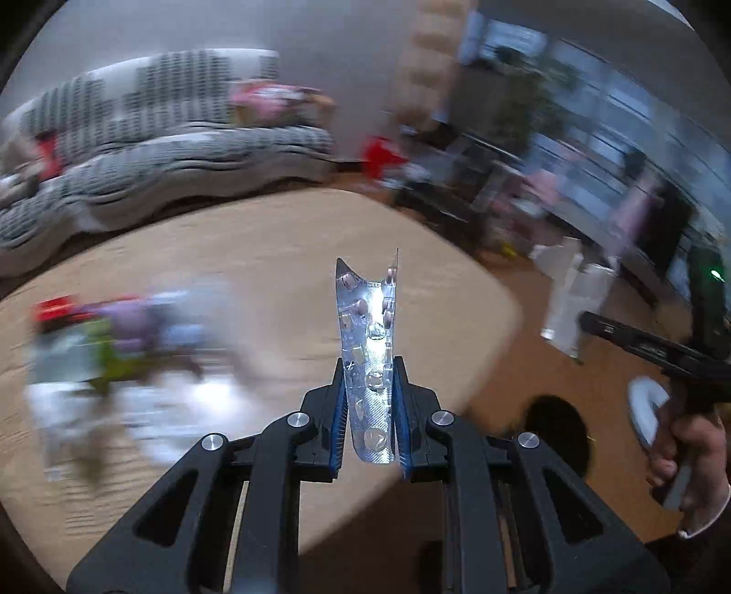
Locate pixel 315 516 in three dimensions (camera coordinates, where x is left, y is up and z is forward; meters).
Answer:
(0.038, -0.163, 0.160)

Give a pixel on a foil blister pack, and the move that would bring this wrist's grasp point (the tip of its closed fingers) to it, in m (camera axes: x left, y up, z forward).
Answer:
(368, 333), offset (-0.001, 0.019, -0.010)

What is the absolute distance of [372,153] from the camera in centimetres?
212.3

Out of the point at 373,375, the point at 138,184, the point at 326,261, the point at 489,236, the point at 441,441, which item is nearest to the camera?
the point at 441,441

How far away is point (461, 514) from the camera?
43mm

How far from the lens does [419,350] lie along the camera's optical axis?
306 mm

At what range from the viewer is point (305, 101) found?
3.323 feet

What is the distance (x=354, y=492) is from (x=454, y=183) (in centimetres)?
158.8

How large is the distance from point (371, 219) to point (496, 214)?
4.111 ft

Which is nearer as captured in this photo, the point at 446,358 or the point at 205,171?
the point at 446,358

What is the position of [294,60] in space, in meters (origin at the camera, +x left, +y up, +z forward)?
(0.444, 1.462, 1.238)

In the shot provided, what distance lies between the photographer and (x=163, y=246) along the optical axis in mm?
355

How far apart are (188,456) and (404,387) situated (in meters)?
0.075

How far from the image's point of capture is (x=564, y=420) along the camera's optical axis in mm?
511

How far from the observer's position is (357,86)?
1678 millimetres

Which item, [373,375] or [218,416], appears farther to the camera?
[218,416]

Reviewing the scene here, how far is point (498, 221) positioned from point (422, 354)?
4.905ft

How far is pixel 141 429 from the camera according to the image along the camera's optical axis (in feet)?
0.546
